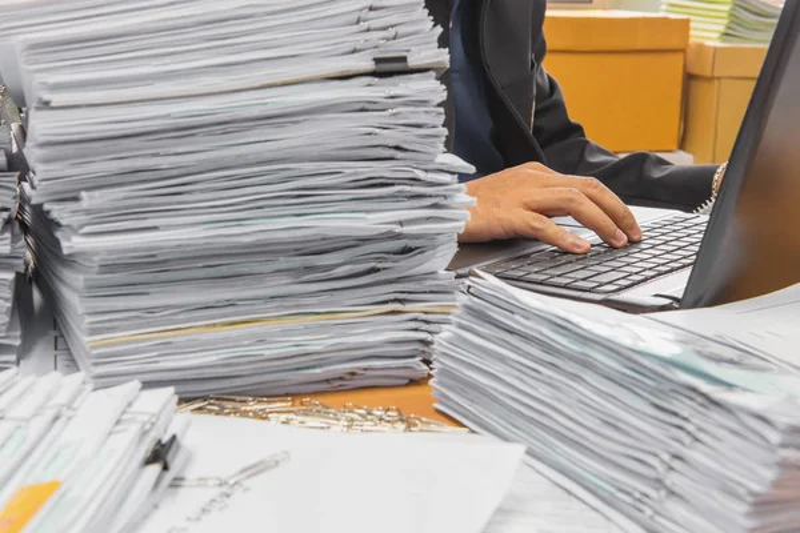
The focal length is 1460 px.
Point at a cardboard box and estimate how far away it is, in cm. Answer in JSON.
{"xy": [620, 75], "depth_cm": 280.6}
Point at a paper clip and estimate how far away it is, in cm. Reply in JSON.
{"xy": [236, 475], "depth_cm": 93.4}
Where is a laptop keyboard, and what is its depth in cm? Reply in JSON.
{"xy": [612, 261], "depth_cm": 123.8}
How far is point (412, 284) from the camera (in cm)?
108.0
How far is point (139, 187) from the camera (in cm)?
100.6
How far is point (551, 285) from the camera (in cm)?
115.9
